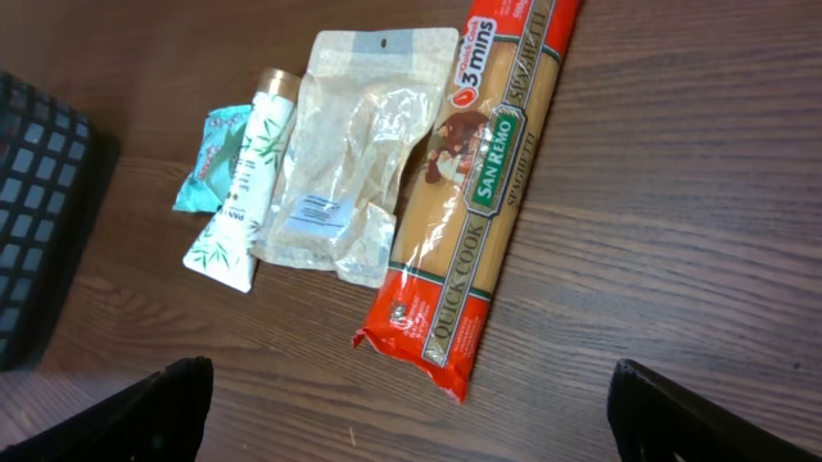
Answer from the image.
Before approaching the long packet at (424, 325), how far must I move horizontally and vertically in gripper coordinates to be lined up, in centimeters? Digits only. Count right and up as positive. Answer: 1.0, -9.9
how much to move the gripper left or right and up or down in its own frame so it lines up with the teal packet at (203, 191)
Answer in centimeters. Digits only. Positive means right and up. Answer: -21.1, -7.0
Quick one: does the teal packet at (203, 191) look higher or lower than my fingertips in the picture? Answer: higher
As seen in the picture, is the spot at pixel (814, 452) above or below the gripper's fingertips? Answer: below
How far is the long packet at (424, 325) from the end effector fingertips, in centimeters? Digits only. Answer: 18.0
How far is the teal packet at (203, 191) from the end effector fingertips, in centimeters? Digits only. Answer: 39.6
